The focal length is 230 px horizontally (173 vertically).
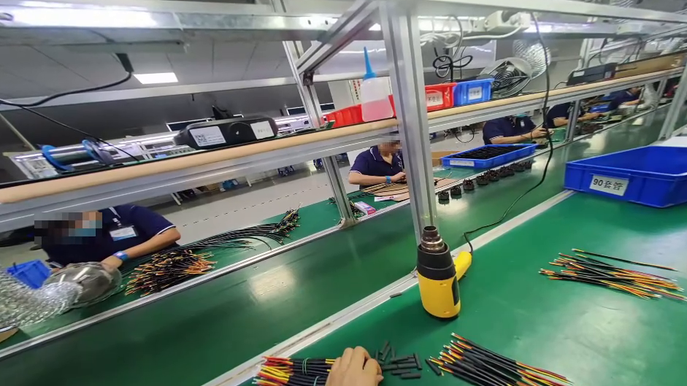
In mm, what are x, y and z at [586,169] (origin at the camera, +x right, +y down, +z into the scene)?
(946, -120, 893)

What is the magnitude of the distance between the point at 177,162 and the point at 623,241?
1043 mm

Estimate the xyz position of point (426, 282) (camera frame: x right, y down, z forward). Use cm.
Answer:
(15.7, 22.7, 43.5)

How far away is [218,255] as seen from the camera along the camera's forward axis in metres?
0.929

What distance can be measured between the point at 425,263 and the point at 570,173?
979 millimetres

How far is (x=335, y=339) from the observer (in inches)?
18.13

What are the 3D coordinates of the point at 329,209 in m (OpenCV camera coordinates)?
(-0.078, 0.129, 1.370)

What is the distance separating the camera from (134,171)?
0.936 ft

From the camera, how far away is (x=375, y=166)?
1.442m

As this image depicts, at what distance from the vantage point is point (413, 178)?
1.590 ft

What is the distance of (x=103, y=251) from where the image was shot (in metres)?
1.250

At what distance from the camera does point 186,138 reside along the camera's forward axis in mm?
347

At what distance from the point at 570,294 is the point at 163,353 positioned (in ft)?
3.740

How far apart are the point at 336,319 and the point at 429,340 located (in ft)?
0.650

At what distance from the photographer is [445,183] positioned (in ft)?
4.259

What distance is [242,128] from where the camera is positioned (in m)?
0.344

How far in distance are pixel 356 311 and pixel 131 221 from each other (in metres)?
1.259
